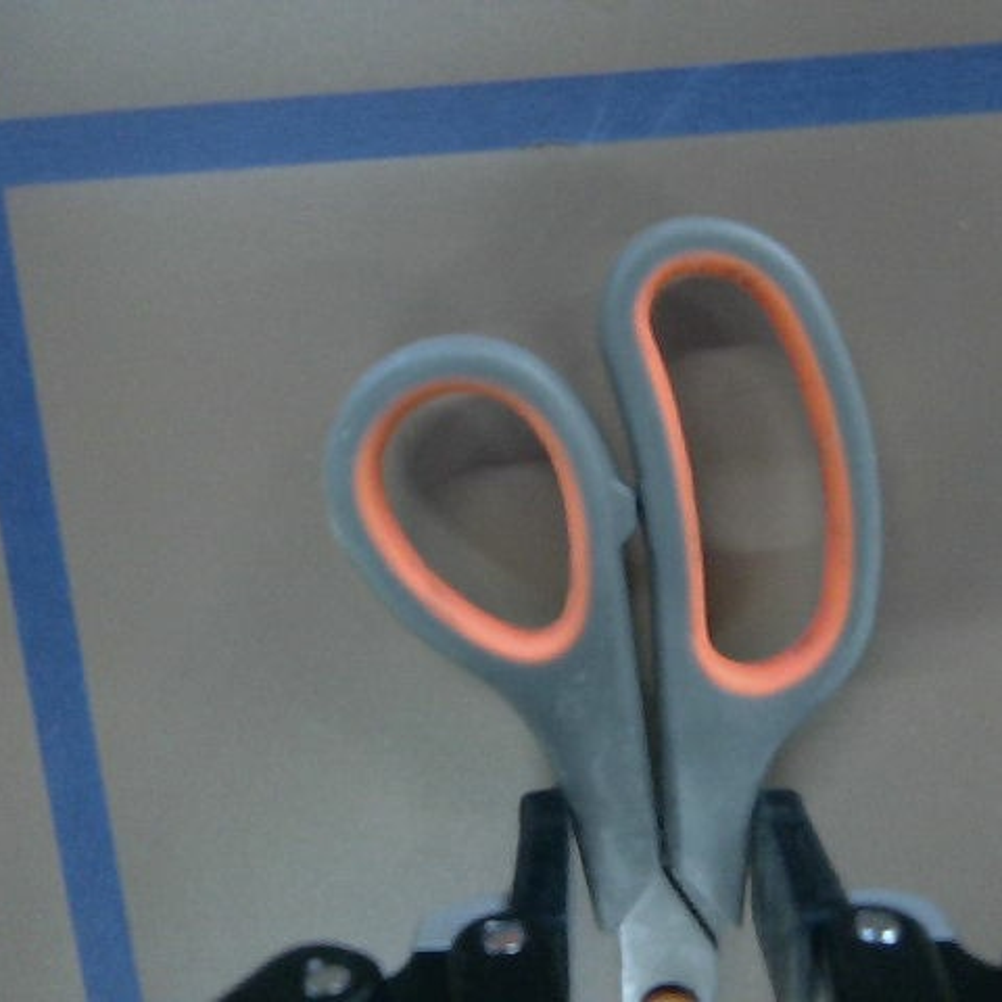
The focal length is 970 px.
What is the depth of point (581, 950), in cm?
16.8
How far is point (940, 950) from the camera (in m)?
0.117
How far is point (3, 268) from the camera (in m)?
0.154
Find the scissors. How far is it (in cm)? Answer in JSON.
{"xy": [664, 850], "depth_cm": 14.7}
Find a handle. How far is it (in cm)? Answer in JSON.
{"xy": [725, 714], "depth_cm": 14.4}
